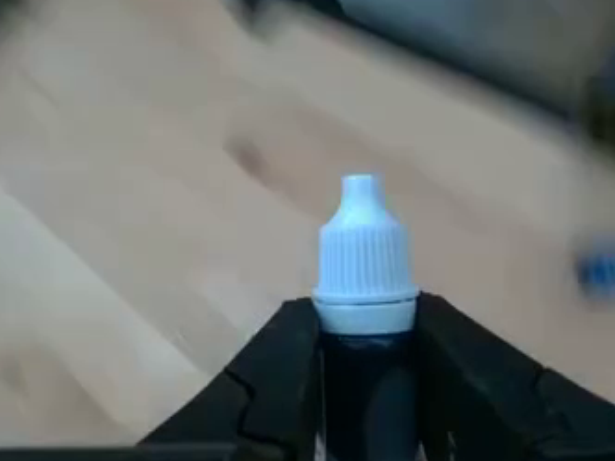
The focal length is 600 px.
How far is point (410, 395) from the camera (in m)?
0.092
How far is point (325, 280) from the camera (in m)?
0.095
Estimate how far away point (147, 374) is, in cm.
28.7
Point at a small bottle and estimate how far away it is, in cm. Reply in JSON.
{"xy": [363, 295], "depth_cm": 9.1}
